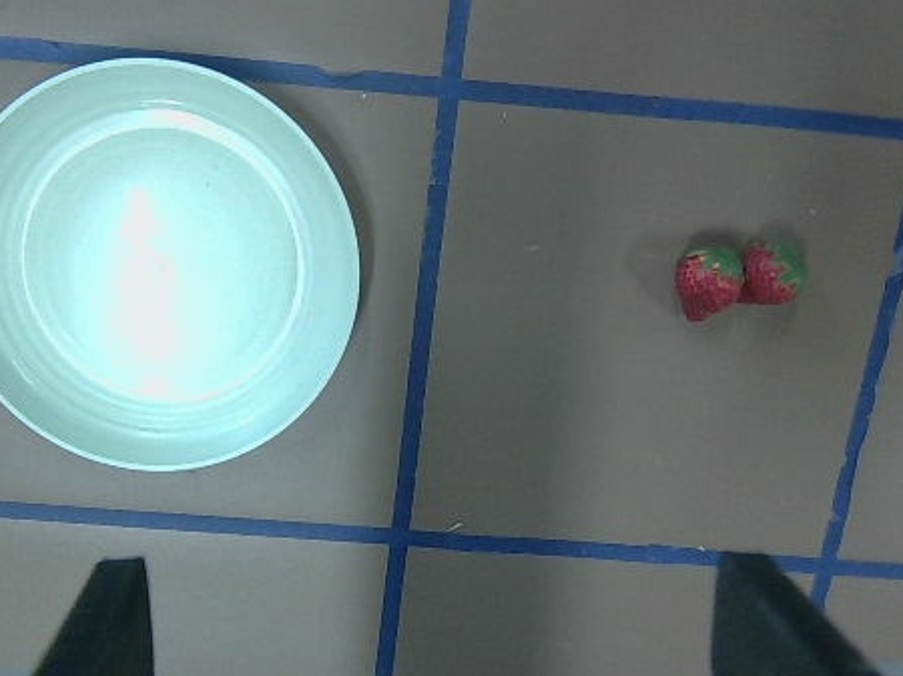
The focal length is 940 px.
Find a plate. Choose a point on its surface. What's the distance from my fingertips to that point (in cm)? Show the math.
Where the fingertips would meet: pixel (430, 576), depth: about 15.9 cm
Plate: pixel (153, 259), depth: about 46.2 cm
Forward = object depth - fingertip depth = 46.2 - 15.9 = 30.3 cm
Right of the fingertips: about -11.5 cm
Down from the fingertips: about -8.2 cm
Straight-line distance = sqrt(forward^2 + right^2 + down^2) = sqrt(30.3^2 + (-11.5)^2 + (-8.2)^2) = 33.4 cm
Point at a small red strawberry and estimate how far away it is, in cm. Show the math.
Pixel: (711, 271)
Edges: (677, 290), (743, 273)
Size in pixels = sqrt((743 - 677)^2 + (290 - 273)^2) = 68 px
Physical size: about 3.1 cm
Distance from the camera = focal length * physical size / size in pixels = 940 * 3.1 / 68 = 42.9 cm
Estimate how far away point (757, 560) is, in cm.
13.8
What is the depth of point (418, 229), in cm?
46.8
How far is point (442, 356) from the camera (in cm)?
48.5
